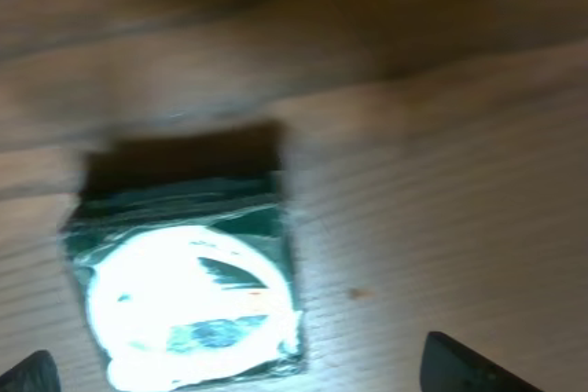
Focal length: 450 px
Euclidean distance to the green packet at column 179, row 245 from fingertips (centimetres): 4
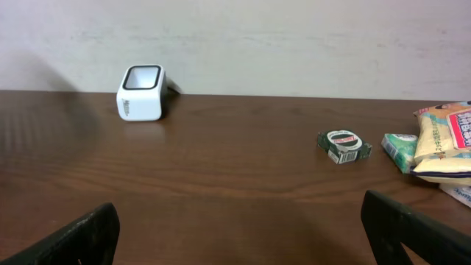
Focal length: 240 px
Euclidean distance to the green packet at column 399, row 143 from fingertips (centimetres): 39
